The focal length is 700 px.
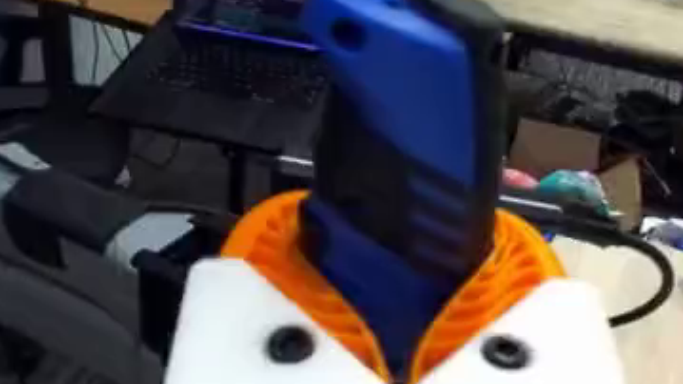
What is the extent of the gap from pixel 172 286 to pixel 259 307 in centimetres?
23.8

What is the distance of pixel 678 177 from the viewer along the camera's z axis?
2.399 metres

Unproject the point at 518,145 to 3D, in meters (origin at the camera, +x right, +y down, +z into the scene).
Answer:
(0.300, -0.079, 1.163)

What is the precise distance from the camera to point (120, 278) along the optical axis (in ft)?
1.343

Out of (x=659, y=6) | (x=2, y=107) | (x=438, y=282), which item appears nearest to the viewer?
(x=438, y=282)

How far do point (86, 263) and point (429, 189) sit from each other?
12.36 inches

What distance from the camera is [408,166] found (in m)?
0.161

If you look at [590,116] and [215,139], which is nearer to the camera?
[215,139]

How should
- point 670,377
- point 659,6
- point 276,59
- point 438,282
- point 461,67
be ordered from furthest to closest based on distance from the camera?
1. point 659,6
2. point 276,59
3. point 670,377
4. point 438,282
5. point 461,67

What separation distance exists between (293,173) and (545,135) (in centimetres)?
95.9

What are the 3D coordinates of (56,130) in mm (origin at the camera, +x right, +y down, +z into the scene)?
(-729, -161, 1825)

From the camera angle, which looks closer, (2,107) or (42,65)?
(2,107)

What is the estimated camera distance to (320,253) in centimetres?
17.5

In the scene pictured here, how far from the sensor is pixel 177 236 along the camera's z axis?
41.2 centimetres

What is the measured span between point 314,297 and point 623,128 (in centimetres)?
256.5

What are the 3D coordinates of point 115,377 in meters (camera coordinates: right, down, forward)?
(-0.143, 0.117, 0.458)

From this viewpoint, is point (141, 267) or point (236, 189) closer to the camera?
point (141, 267)

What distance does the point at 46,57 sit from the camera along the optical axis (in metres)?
2.311

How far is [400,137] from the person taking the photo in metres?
0.158

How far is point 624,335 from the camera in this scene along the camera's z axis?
690 millimetres

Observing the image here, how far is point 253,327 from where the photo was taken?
148 mm

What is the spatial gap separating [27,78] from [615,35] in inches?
75.03

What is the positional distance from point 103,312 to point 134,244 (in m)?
0.063
